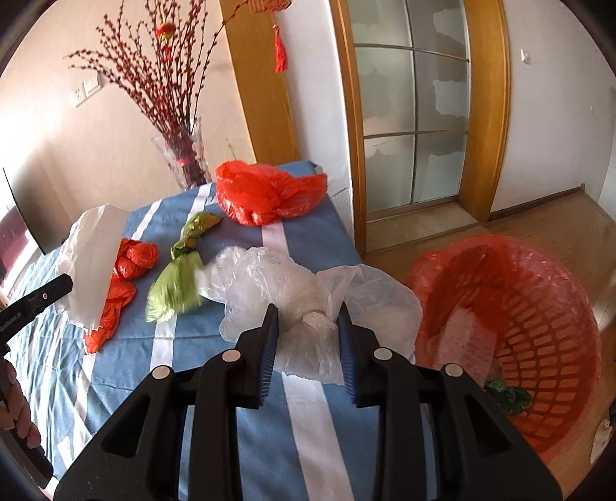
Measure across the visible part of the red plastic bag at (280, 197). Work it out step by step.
True size ≈ 12.6 cm
Edges: (216, 189), (318, 203)
Size in pixels = √((318 - 216)² + (203 - 189)²) = 103 px
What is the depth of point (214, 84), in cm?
60.5
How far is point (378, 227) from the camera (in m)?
1.44
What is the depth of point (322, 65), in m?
0.63
